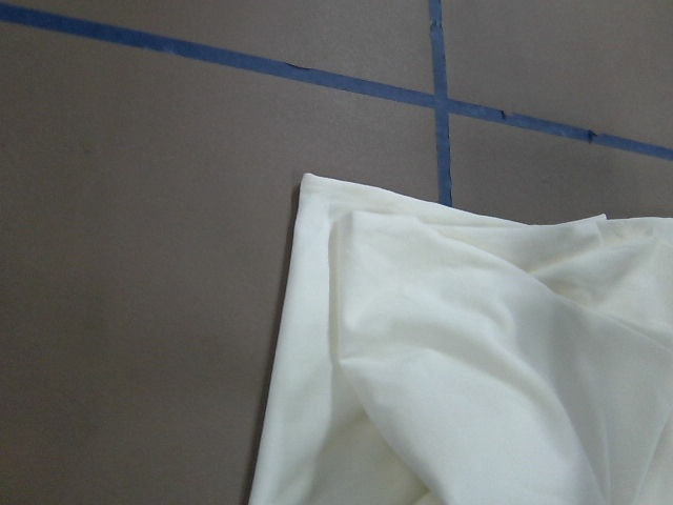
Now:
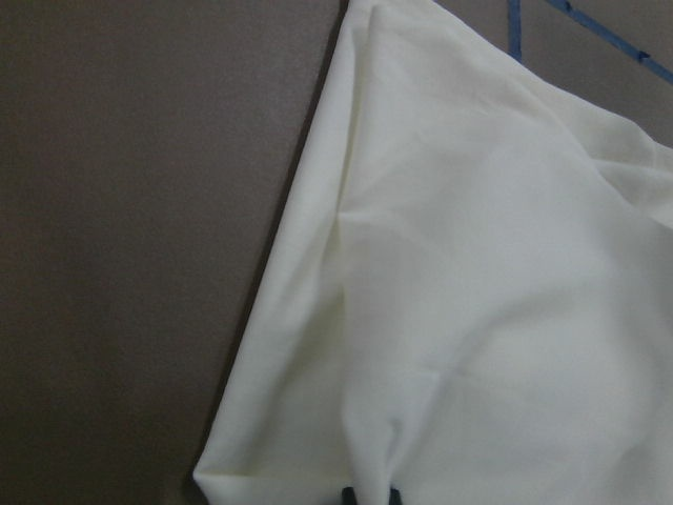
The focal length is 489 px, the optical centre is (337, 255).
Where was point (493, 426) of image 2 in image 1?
out of view
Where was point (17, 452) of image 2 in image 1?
out of view
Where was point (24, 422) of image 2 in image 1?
out of view
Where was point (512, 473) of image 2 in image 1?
out of view
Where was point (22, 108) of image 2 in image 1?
out of view
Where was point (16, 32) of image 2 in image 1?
out of view
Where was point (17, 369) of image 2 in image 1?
out of view
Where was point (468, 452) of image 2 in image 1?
out of view
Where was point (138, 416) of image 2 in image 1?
out of view
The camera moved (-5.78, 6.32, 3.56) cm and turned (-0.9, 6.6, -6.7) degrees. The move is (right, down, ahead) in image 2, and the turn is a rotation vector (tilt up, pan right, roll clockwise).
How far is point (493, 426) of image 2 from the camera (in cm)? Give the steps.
Match in image 1: out of view, so can't triangulate
Depth ≈ 18.8 cm
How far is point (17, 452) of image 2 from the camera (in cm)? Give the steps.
Match in image 1: out of view, so can't triangulate
Depth ≈ 12.2 cm
